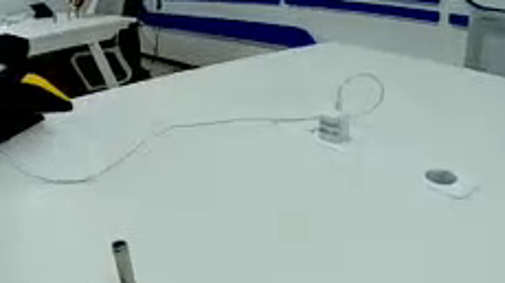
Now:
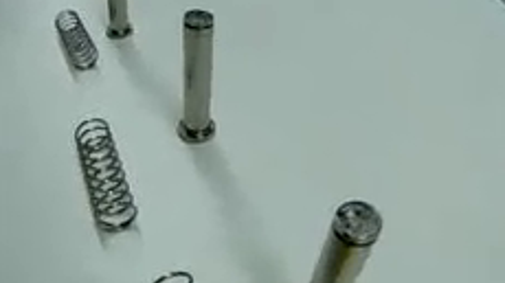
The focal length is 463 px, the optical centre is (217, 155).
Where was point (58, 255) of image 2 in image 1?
out of view
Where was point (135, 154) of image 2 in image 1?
out of view
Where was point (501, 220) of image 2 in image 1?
out of view
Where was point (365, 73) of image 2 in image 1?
out of view
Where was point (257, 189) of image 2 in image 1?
out of view
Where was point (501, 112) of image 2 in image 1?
out of view
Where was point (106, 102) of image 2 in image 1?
out of view
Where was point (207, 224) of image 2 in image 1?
out of view
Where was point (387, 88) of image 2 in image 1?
out of view
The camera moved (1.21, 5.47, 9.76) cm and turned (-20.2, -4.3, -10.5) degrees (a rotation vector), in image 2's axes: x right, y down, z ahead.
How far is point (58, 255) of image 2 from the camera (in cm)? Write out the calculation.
Match in image 1: out of view, so can't triangulate
Depth by eye: about 15.7 cm
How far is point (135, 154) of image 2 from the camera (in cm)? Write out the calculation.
Match in image 1: out of view, so can't triangulate
Depth by eye: about 19.7 cm
